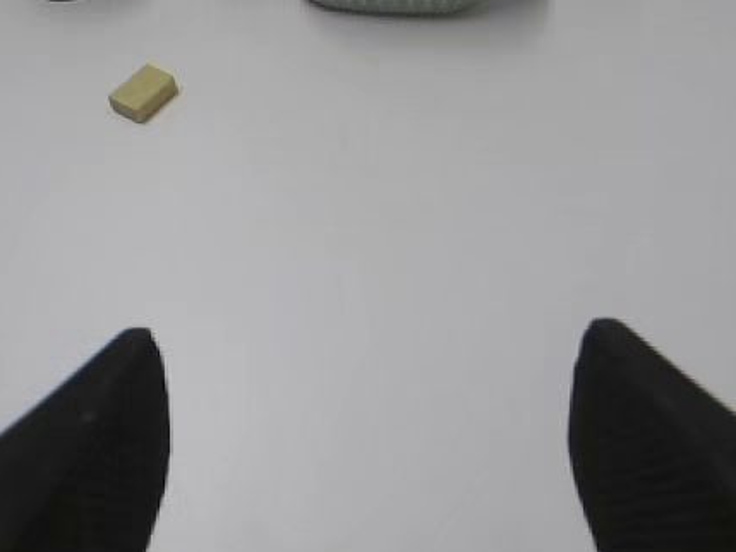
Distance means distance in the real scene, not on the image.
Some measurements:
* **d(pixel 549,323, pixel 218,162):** 19.3 centimetres.
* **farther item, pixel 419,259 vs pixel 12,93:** Pixel 12,93.
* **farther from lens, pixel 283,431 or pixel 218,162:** Pixel 218,162.
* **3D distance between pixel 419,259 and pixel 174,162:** 14.5 centimetres.
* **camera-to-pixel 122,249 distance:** 41.8 centimetres.
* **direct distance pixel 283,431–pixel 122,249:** 12.8 centimetres.
